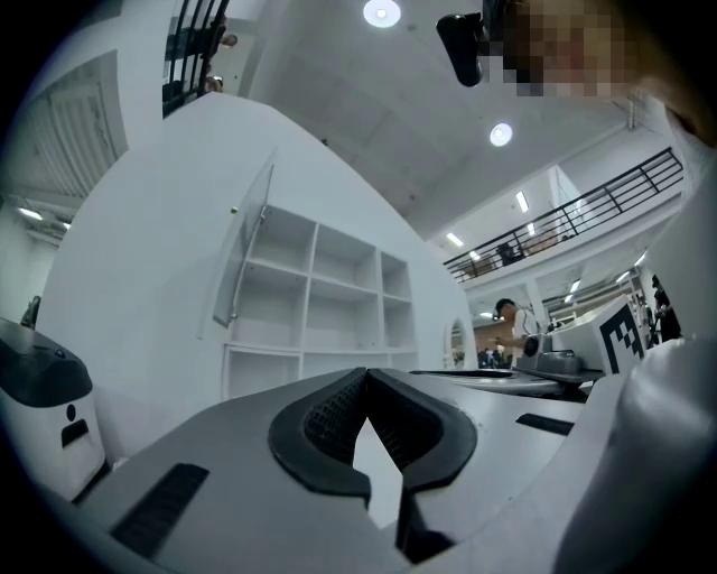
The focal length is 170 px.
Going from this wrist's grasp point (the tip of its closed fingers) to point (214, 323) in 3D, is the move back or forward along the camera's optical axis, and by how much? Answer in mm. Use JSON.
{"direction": "forward", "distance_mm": 192}

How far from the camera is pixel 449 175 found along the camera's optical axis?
397.0 cm

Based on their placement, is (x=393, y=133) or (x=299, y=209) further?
(x=393, y=133)

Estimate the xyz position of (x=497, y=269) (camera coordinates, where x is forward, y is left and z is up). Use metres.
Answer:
(3.109, -2.943, 0.360)

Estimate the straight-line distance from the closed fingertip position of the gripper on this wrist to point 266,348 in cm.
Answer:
56.9

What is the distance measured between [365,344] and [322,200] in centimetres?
111.5

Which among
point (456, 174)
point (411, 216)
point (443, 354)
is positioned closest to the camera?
point (443, 354)

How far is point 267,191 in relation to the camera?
586mm

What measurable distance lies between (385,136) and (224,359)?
471.5cm

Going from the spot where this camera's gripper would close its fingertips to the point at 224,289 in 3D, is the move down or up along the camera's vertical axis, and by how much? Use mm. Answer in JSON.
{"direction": "up", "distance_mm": 44}

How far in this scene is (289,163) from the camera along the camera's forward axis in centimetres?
115.5

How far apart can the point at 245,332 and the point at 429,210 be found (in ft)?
17.21

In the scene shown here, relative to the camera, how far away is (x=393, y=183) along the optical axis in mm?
4300

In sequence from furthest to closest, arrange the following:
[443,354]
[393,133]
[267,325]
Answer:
[393,133] → [443,354] → [267,325]

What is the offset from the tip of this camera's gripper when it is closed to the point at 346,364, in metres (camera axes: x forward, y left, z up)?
(0.827, 0.103, -0.411)

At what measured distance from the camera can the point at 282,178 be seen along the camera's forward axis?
106.9 centimetres

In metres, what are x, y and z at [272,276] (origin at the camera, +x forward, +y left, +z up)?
(0.708, 0.406, 0.044)

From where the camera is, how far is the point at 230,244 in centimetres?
32.7

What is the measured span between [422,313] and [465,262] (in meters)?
3.37

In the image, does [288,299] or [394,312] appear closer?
[288,299]

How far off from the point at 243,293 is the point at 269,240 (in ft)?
1.09

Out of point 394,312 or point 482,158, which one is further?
point 482,158

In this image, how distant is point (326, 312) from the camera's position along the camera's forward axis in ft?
3.17

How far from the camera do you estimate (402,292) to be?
1.15 metres

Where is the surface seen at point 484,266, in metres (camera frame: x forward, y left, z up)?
(3.506, -2.889, 0.473)

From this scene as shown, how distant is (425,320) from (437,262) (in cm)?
93.2

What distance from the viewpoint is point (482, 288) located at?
134.87 inches
